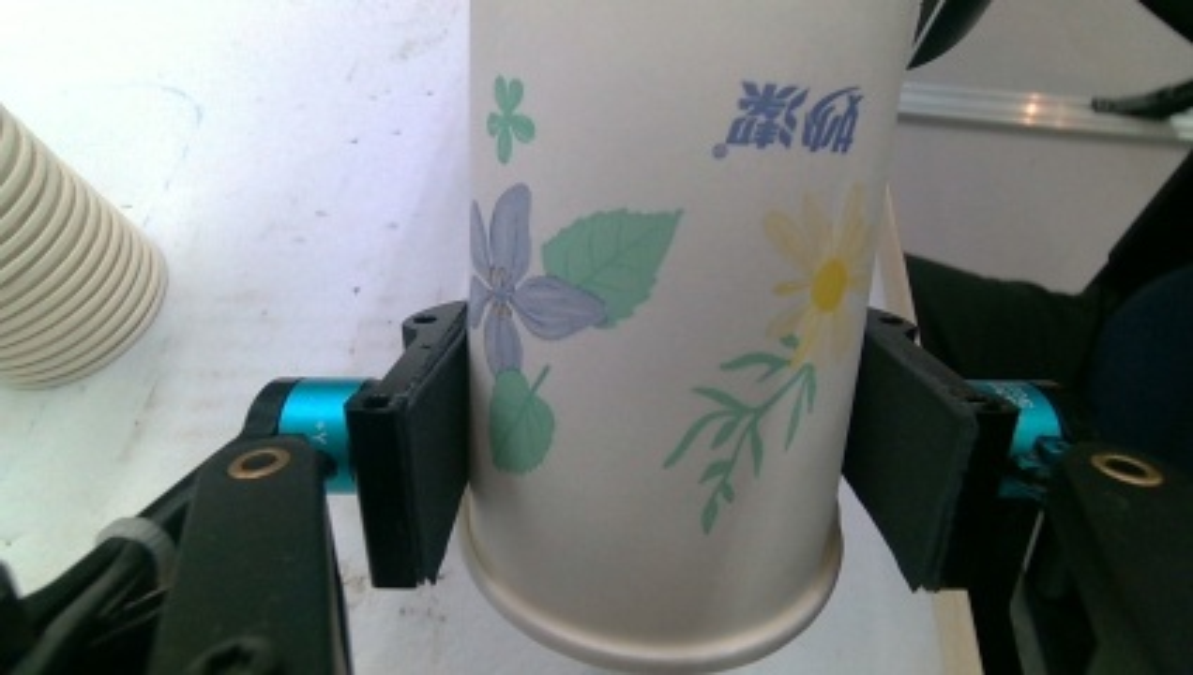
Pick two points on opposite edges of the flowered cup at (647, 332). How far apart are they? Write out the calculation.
Real size ≈ 5.1 cm
Endpoints: (470, 330), (859, 336)
Size in pixels = sqrt((859 - 470)^2 + (336 - 330)^2) = 389 px
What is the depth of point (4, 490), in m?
0.203
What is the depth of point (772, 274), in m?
0.069
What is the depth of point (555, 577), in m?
0.081
